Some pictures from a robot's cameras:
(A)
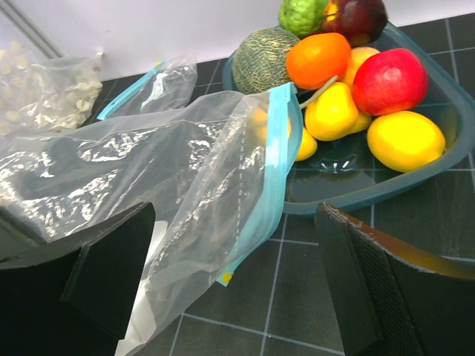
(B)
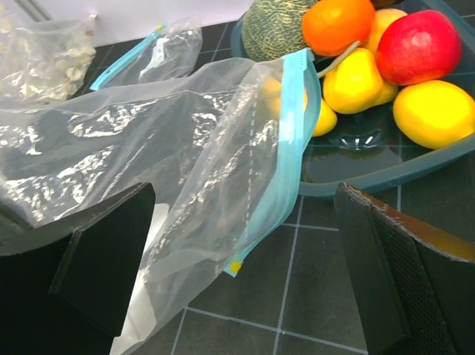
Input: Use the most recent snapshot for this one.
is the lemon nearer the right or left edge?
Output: right
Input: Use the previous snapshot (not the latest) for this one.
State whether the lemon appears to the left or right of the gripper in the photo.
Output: right
